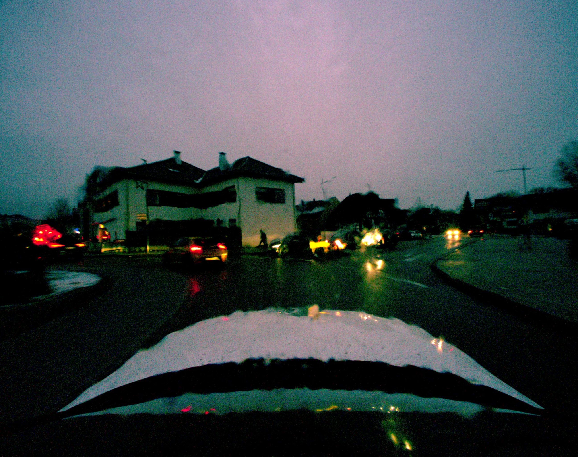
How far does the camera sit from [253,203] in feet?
74.0

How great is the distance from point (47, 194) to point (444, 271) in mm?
45764

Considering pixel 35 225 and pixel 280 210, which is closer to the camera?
pixel 280 210

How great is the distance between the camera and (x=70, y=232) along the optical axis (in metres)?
31.8

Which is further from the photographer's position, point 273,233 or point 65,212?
point 65,212

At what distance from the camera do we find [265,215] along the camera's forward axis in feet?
76.8

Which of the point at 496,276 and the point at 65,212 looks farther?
the point at 65,212

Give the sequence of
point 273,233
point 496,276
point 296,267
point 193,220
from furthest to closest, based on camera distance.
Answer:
point 193,220 > point 273,233 > point 296,267 > point 496,276

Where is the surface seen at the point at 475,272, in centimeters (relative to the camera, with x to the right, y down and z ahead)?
(594, 145, 702)

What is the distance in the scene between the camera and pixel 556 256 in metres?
10.4

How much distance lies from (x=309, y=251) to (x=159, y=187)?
19.4m

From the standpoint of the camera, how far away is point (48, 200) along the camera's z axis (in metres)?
30.2

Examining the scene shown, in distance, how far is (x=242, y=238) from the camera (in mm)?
21685

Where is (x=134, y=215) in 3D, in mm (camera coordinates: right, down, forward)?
(-14310, -1060, 19512)

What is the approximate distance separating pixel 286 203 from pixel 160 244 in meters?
13.3

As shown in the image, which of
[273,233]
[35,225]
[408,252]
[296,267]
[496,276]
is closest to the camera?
[496,276]

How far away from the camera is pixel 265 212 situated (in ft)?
76.8

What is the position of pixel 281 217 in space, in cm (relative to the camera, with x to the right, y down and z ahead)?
(-127, -110, 2479)

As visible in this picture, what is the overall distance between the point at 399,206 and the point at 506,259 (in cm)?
4693

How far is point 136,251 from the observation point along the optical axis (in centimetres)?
1943

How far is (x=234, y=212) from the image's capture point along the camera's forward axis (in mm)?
22393

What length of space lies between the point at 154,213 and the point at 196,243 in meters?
17.3

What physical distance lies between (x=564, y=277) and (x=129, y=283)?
12.2m
